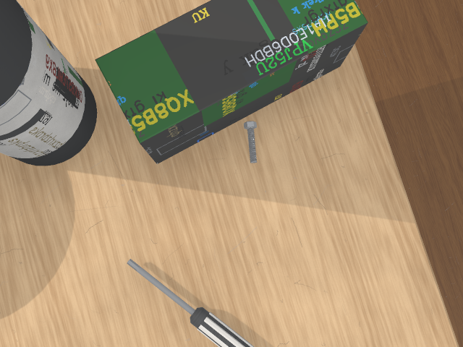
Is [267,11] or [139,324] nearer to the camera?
[267,11]

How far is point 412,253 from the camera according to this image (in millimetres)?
444

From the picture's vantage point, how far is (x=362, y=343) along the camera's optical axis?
17.08 inches

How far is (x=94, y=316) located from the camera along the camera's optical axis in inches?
17.10

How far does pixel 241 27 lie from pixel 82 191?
0.191 meters

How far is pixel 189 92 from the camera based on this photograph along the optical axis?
1.194 ft

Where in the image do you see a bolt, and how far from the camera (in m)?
[251,139], 0.448 m

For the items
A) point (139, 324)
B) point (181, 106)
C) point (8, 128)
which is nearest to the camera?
point (8, 128)

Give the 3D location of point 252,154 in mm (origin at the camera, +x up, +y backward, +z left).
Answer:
(16, -447, -18)

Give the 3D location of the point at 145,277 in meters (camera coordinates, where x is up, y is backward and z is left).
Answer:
(-0.083, -0.429, 0.068)

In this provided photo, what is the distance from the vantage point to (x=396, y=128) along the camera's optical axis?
1.242 m

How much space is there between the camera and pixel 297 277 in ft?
1.445

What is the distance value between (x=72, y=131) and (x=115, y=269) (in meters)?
0.117

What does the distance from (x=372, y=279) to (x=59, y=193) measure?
26.8 centimetres

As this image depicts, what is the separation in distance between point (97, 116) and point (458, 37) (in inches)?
42.47

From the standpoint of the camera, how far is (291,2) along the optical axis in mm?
373

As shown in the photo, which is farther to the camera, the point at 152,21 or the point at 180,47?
the point at 152,21

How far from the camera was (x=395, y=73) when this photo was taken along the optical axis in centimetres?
126.0
